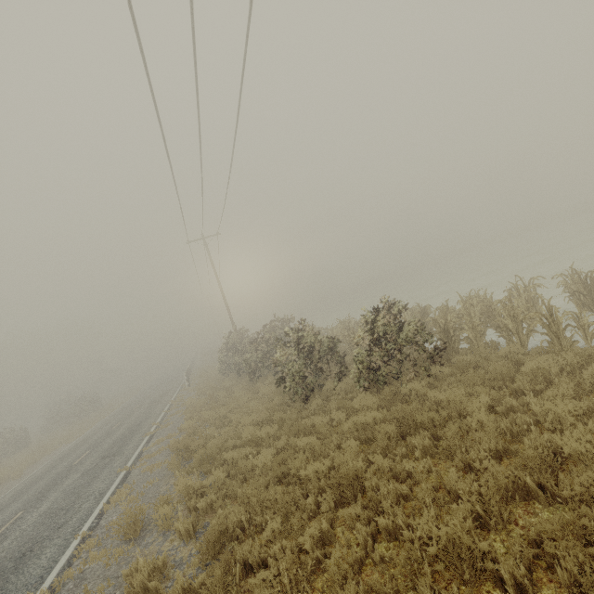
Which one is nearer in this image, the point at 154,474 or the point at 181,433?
the point at 154,474

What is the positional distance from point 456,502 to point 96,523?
30.1 ft

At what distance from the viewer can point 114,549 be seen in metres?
6.38

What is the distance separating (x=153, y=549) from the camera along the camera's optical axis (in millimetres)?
6156

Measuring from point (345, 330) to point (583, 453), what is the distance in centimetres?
1247

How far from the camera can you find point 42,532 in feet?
27.9

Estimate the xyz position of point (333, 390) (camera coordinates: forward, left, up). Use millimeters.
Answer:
(11219, -1385, -3523)

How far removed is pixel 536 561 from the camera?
349 cm

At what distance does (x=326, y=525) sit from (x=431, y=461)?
2245 millimetres

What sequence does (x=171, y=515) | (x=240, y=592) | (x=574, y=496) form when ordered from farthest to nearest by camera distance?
(x=171, y=515), (x=240, y=592), (x=574, y=496)

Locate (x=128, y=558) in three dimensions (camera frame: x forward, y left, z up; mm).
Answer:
(6203, 3518, -5457)

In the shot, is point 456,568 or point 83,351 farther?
point 83,351

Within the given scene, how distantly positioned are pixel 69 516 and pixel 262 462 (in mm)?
6676

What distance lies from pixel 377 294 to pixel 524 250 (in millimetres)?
28261

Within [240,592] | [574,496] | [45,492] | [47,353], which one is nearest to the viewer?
[574,496]

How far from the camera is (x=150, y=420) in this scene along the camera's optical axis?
18.4m

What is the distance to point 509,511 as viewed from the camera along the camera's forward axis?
12.8 feet

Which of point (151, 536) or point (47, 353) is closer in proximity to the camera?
point (151, 536)

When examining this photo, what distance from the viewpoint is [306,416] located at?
9.89 meters

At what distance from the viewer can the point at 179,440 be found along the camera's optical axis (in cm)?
1176
